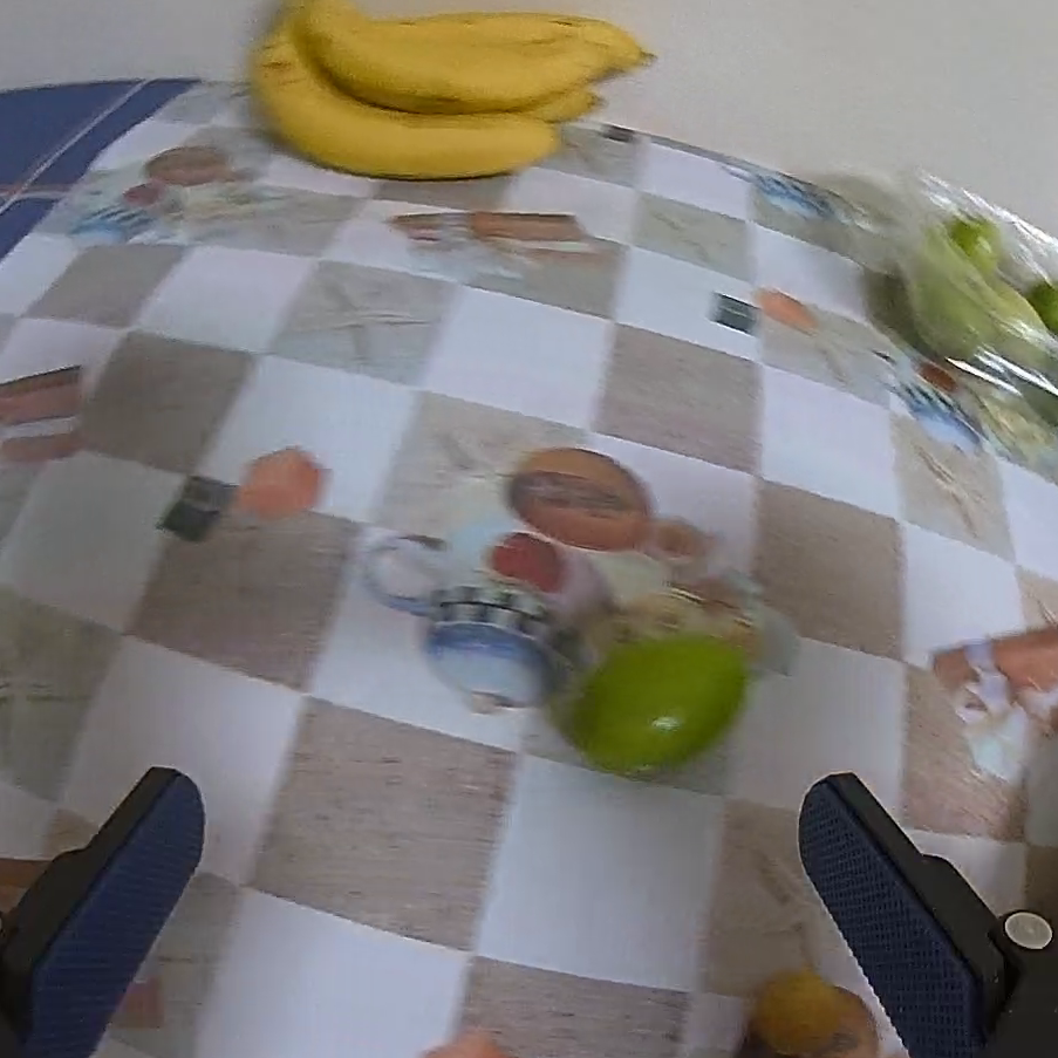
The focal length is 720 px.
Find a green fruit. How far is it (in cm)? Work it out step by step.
Pixel: (661, 697)
Edge pixels: (649, 640), (663, 767)
Apparent size = sqrt((663 - 649)**2 + (767 - 640)**2) = 128 px
Physical size ~ 3.5 cm
Depth = focal length * physical size / apparent size = 720 * 3.5 / 128 = 19.7 cm
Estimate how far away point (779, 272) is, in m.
0.324
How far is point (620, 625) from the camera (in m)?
0.227
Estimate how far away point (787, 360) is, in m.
0.291
